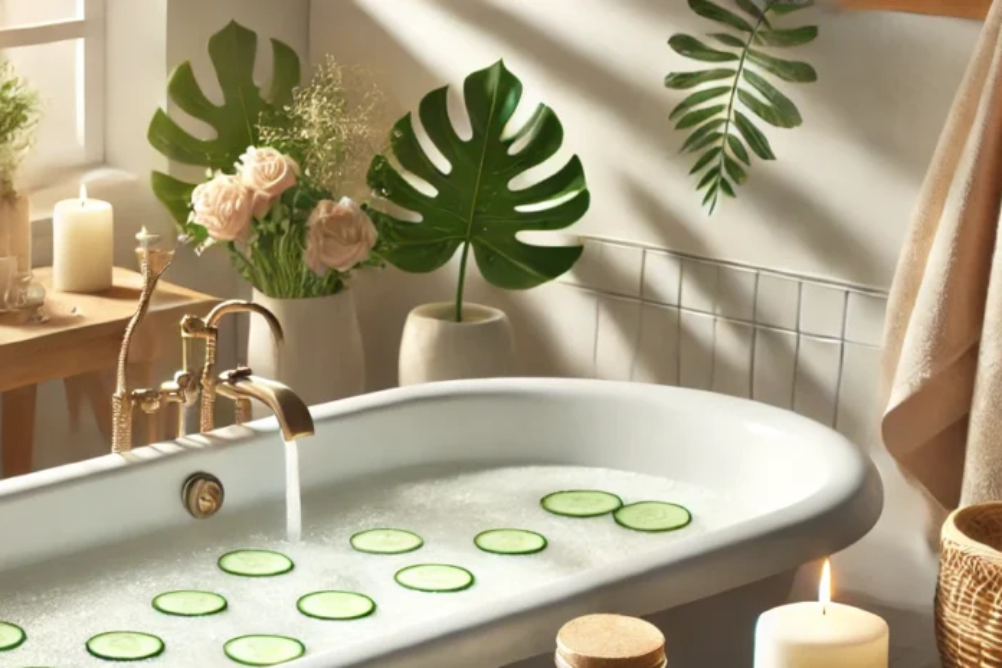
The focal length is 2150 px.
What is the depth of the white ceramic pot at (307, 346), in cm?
398.4
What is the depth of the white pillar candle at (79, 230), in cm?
390.6
